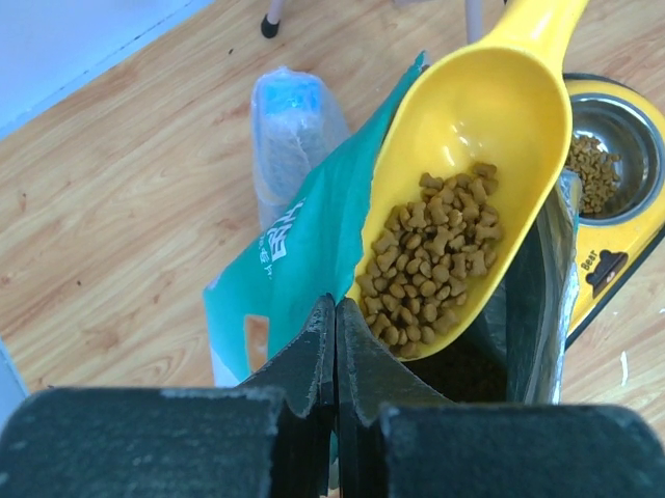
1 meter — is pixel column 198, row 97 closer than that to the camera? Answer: Yes
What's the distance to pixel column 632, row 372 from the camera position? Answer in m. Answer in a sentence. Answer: The camera is separated from pixel column 632, row 372 by 0.445 meters.
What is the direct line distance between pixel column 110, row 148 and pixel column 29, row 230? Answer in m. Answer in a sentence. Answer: The distance of pixel column 110, row 148 from pixel column 29, row 230 is about 0.133 meters.
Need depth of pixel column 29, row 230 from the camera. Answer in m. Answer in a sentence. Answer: The z-distance from the camera to pixel column 29, row 230 is 0.520 meters.
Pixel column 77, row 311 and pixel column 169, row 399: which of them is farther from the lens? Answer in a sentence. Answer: In terms of distance to the camera, between pixel column 77, row 311 and pixel column 169, row 399 the larger belongs to pixel column 77, row 311.
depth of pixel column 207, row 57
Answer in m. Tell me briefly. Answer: The camera depth at pixel column 207, row 57 is 0.524 meters.
